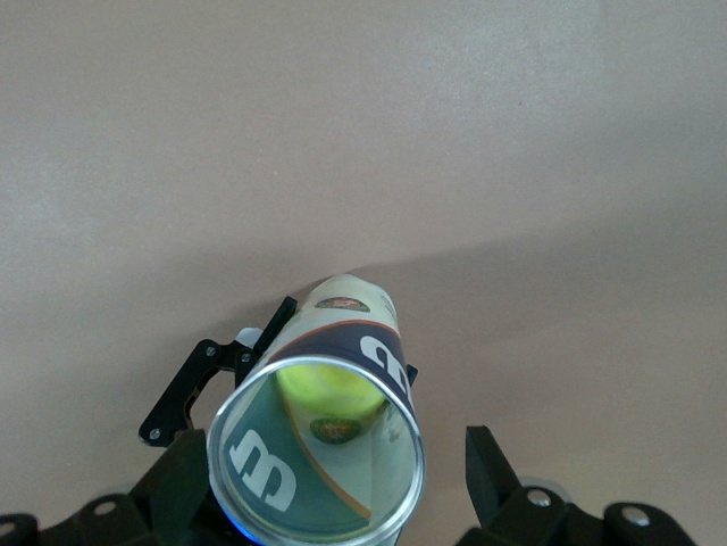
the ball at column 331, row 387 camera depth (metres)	0.221
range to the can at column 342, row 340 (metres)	0.168
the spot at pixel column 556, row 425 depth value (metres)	0.380
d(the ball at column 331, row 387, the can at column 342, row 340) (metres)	0.062
